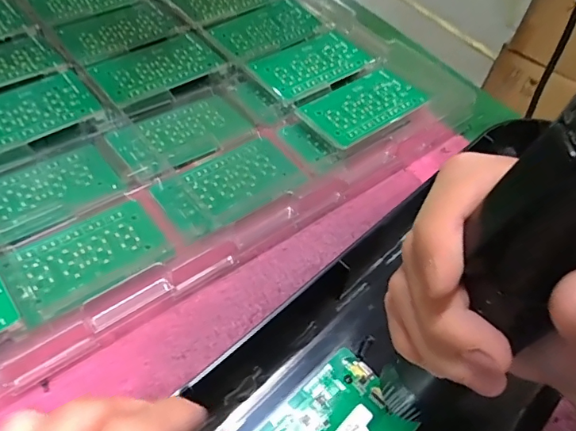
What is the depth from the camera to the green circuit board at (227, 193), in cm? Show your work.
Edges: (167, 217), (290, 161)
Physical span parallel to the image plane: about 10.1 cm
Span in pixels = sqrt((290 - 167)^2 + (217 - 161)^2) = 135 px
Focal length: about 490 px
Distance = focal length * physical span / span in pixels = 490 * 10.1 / 135 = 36.7 cm
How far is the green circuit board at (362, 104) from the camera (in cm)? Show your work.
Edges: (297, 112), (427, 98)
Physical span parallel to the image plane: about 11.2 cm
Span in pixels = sqrt((427 - 297)^2 + (112 - 98)^2) = 131 px
Distance = focal length * physical span / span in pixels = 490 * 11.2 / 131 = 41.9 cm
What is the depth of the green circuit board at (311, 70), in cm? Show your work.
Edges: (249, 66), (372, 58)
Physical span parallel to the image plane: about 11.3 cm
Span in pixels = sqrt((372 - 249)^2 + (66 - 58)^2) = 123 px
Distance = focal length * physical span / span in pixels = 490 * 11.3 / 123 = 45.0 cm
